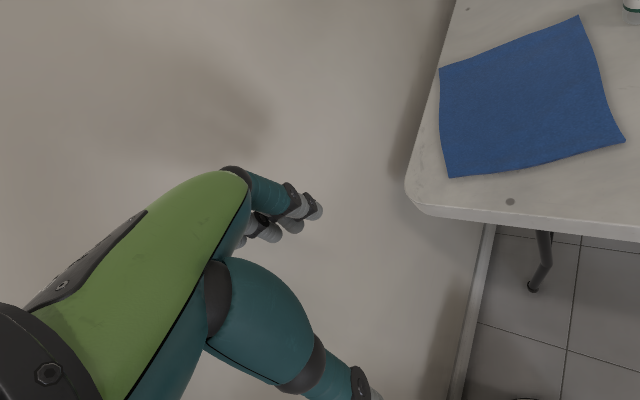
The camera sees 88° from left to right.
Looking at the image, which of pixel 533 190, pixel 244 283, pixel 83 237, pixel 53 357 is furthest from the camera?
pixel 533 190

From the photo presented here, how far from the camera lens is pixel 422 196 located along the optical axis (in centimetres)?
45.2

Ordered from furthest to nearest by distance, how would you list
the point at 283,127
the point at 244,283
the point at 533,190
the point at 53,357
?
the point at 533,190 > the point at 283,127 > the point at 244,283 > the point at 53,357

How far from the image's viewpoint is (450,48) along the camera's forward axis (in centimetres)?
53.1

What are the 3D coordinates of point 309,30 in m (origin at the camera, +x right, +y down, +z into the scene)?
(-0.011, -0.185, 0.362)

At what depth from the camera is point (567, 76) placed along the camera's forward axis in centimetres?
40.4

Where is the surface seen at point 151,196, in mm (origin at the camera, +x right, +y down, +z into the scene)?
(-127, -3, 250)

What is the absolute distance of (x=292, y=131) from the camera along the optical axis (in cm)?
35.7

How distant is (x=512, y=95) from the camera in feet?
1.424

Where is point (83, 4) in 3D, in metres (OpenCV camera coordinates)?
(-0.148, -0.123, 0.208)

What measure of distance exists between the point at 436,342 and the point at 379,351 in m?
0.291

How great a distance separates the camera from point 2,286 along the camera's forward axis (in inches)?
7.53

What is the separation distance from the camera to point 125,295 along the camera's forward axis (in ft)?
0.242

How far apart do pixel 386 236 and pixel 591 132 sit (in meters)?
0.292

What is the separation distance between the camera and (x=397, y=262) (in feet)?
1.910

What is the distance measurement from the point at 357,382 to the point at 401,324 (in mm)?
526

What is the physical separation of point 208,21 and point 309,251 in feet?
0.838

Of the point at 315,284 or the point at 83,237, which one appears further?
the point at 315,284

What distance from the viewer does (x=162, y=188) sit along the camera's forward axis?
0.840ft

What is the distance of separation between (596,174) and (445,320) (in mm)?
570

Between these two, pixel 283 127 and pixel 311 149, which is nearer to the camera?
pixel 283 127

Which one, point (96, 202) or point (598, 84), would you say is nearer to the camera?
point (96, 202)

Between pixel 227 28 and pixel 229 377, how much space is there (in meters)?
0.323
